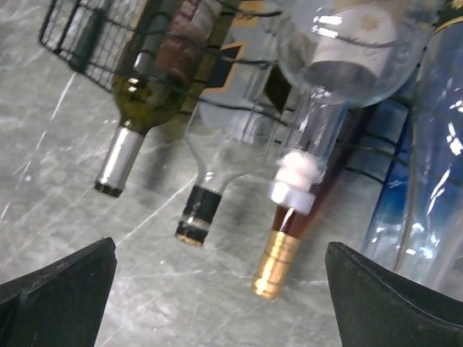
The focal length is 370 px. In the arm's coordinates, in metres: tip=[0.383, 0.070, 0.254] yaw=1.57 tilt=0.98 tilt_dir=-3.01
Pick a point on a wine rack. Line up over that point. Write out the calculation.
Wine rack: at (87, 30)
Going straight down, the gripper lands at: (268, 242)
Offset right in the picture: about -0.217 m
Offset up in the picture: about 0.251 m
Picture right, in the arm's axes = (cos(yaw), sin(yaw)) = (cos(1.57), sin(1.57)) = (0.001, 1.000)
Picture up, in the arm's axes = (-sin(yaw), cos(yaw)) = (-1.000, 0.001)
Move = offset right * picture right + offset up * picture up = -0.217 * (0.001, 1.000) + 0.251 * (-1.000, 0.001) = (-0.251, -0.217) m
Target = tip + move = (0.383, 0.070) + (-0.251, -0.217) = (0.132, -0.147) m
Distance to move = sqrt((-0.251)^2 + (-0.217)^2) = 0.332 m
Lined up before moving (within 0.02 m)? 0.332 >= 0.02, so no
